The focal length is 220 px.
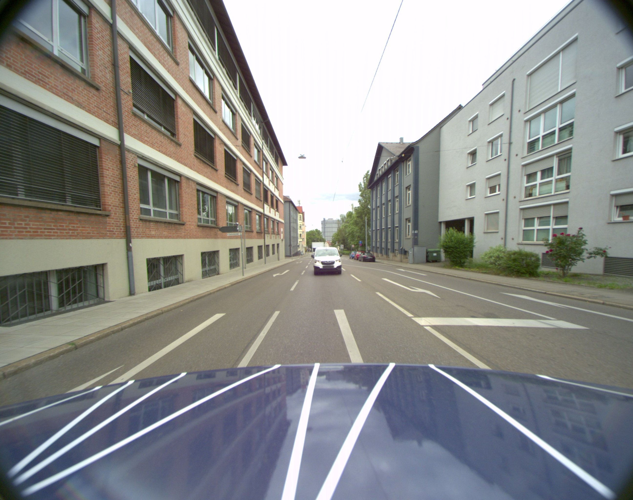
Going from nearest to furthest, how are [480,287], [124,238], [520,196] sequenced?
1. [124,238]
2. [480,287]
3. [520,196]

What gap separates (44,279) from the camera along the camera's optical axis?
212 inches

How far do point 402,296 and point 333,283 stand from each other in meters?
3.96

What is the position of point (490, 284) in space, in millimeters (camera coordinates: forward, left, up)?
(10777, -8374, -1532)

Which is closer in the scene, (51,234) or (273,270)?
(51,234)

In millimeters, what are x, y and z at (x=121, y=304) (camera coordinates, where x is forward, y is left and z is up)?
(7028, 6222, -1626)

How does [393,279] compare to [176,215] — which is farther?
[393,279]

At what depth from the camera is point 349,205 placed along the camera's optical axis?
77333mm

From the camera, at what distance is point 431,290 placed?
9.12m

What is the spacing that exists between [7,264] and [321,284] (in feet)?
30.0

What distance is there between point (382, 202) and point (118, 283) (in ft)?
114

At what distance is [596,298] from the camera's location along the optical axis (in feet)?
24.2

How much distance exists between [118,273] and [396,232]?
2901cm

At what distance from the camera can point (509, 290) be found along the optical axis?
9.51 meters

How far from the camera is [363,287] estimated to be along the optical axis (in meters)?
9.70

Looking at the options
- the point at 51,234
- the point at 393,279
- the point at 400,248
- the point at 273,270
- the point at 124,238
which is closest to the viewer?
the point at 51,234

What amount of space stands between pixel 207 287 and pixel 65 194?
18.7ft

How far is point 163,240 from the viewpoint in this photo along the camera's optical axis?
9282 millimetres

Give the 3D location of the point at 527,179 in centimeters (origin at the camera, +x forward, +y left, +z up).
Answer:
(1407, -1330, 464)

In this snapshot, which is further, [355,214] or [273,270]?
[355,214]

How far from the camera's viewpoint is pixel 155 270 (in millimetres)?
9095

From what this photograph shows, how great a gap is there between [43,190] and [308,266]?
19.8 m

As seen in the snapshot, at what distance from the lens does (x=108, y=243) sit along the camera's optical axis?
681 cm
